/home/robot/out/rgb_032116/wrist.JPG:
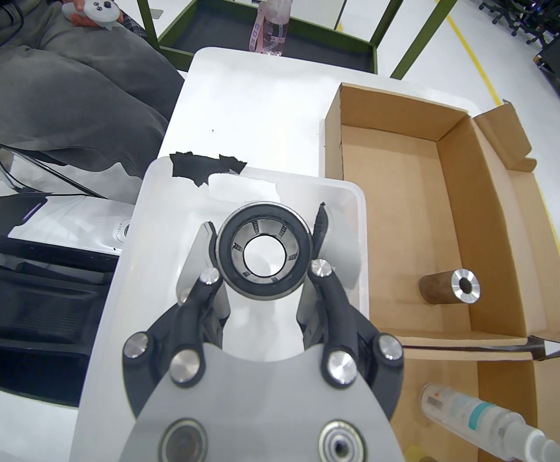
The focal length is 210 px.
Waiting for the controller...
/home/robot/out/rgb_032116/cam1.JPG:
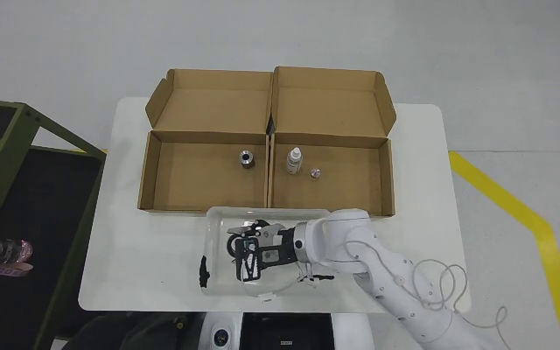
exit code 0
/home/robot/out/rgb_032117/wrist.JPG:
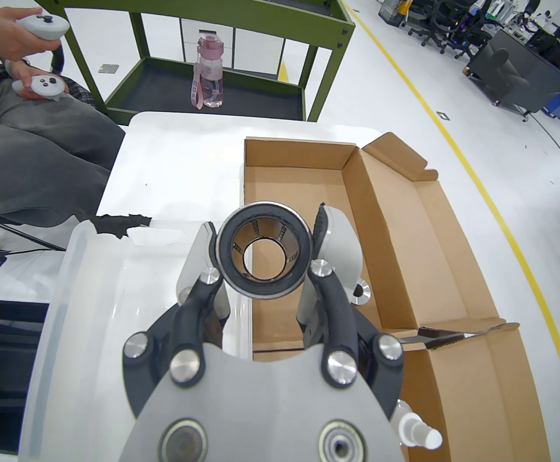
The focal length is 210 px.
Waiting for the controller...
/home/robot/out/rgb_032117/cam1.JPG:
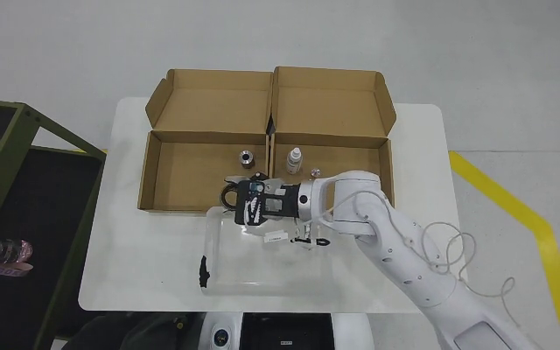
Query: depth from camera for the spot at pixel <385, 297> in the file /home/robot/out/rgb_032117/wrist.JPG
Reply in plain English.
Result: It's roughly 30.6 cm from the lens.
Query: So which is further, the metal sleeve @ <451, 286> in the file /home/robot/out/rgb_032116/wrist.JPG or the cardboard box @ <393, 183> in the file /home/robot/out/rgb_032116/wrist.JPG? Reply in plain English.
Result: Looks like the cardboard box.
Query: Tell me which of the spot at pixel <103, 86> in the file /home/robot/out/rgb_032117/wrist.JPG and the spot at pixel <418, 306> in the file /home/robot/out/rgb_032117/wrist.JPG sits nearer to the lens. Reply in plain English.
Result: The spot at pixel <418, 306> in the file /home/robot/out/rgb_032117/wrist.JPG is closest.
